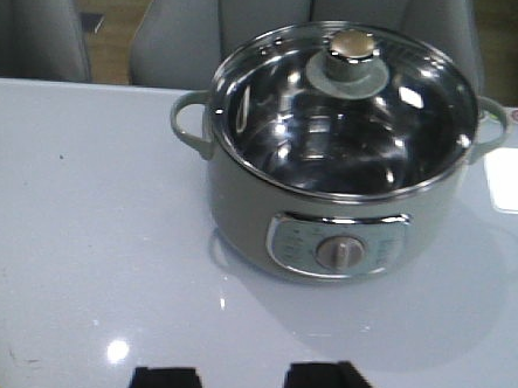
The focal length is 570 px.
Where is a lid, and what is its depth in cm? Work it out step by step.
Pixel: (343, 88)
Edges: (213, 88), (473, 134)
Size in the image = sqrt((473 - 213)**2 + (134 - 88)**2) = 264 px
Physical size ~ 23.1 cm
Distance from the camera = focal length * physical size / size in the image = 570 * 23.1 / 264 = 49.9 cm
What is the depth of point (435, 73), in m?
0.534
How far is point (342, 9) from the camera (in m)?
0.787
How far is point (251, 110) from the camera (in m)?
0.523
